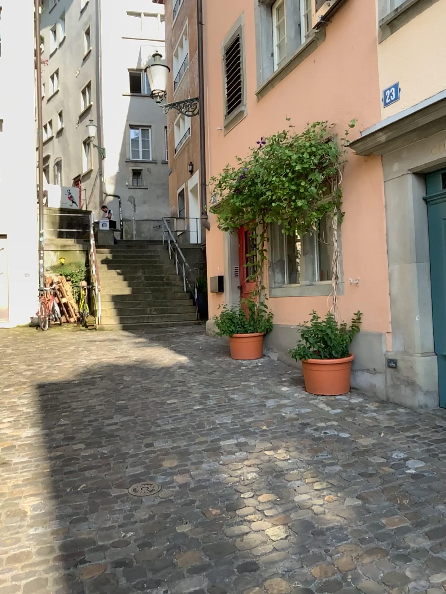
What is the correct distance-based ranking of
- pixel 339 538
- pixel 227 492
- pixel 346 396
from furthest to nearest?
pixel 346 396
pixel 227 492
pixel 339 538

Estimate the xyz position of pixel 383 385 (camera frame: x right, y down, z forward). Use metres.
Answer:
(1.46, 0.82, 4.55)

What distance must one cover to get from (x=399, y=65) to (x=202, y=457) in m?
3.57

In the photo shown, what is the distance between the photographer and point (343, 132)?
191 inches

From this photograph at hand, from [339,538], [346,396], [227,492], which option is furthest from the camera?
[346,396]

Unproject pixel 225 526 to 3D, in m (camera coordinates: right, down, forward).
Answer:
(0.01, 1.14, 2.45)

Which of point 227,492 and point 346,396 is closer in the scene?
point 227,492

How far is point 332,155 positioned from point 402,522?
3.48 metres

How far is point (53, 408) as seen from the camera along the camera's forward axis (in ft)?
15.1

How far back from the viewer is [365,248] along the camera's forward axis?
4.78m

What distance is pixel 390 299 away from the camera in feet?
14.8

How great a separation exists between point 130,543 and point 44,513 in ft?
2.03

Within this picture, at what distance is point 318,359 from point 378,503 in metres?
2.15

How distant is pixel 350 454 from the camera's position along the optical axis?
3289mm

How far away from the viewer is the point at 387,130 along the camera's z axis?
4.19 m

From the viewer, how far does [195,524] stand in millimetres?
2477

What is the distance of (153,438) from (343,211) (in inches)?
112

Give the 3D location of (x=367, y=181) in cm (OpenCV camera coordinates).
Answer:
(135, -108, 469)

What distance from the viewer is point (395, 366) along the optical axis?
4.47 meters

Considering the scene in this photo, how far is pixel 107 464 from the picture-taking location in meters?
3.28

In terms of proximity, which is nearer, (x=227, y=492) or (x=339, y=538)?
(x=339, y=538)

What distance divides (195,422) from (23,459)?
1.33 meters
